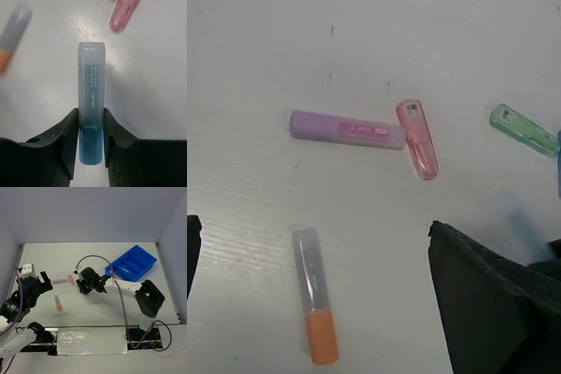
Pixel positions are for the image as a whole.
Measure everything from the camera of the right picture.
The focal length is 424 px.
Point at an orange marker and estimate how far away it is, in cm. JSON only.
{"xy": [315, 310], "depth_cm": 37.2}
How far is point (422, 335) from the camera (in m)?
0.394
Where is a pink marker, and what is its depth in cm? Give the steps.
Location: (418, 140)
Edge pixels: (405, 99), (432, 178)
Apparent size = √((432 − 405)² + (178 − 99)²) = 83 px
True size ≈ 8.5 cm
Depth = focal length × true size / apparent size = 424 × 8.5 / 83 = 43.4 cm
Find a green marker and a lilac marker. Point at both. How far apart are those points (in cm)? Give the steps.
Green marker: at (525, 130), depth ≈ 45.5 cm
Lilac marker: at (346, 129), depth ≈ 41.5 cm
Offset across the image ≈ 19.5 cm
Depth offset = 45.5 − 41.5 = 4.0 cm
Distance = √(offset across the image² + depth offset²) = √(19.5² + 4.0²) = 19.9 cm
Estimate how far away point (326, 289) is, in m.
0.385
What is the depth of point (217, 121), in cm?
41.1
